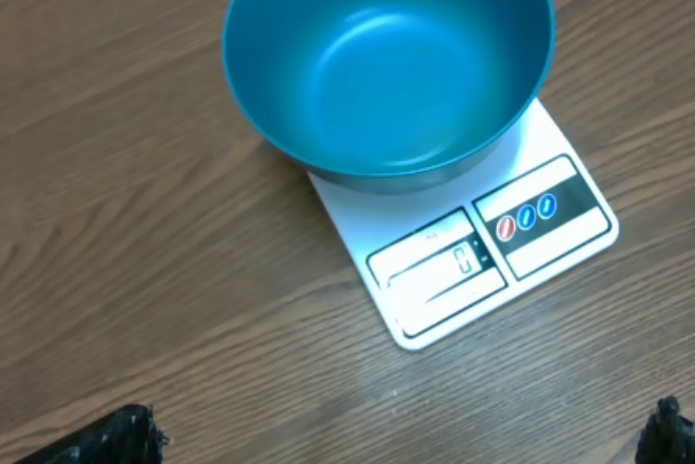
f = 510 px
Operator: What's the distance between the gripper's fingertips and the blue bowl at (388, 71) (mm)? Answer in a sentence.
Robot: The Euclidean distance from the gripper fingertips to the blue bowl at (388, 71) is 267 mm.
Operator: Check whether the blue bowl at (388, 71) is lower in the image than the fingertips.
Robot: No.
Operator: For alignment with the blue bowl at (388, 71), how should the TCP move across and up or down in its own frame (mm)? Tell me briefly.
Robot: Shift 11 mm to the left and 36 mm up.
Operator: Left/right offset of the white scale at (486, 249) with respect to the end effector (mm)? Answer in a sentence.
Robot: The side-to-side move that centers the gripper on the white scale at (486, 249) is 48 mm to the right.
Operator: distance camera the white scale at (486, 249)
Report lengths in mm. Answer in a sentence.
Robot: Seen from the camera, the white scale at (486, 249) lies at a depth of 303 mm.
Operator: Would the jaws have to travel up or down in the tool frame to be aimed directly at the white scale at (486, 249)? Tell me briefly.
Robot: Go down.
